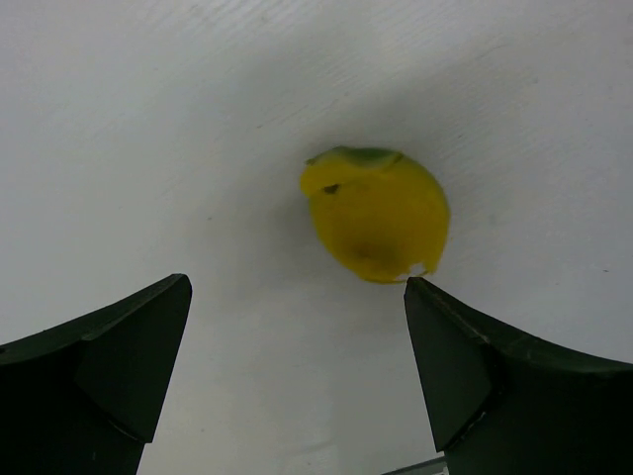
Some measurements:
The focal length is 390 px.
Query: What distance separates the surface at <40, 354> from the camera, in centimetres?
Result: around 7.3 cm
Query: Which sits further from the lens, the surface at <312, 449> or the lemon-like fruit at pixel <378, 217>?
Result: the surface at <312, 449>
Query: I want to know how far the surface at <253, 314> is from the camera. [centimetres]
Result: around 27.9 cm
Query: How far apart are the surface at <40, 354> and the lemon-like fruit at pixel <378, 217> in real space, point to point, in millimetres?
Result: around 138 mm
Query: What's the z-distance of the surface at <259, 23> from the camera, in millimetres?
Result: around 188 mm
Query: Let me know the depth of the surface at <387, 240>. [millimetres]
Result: around 182 mm
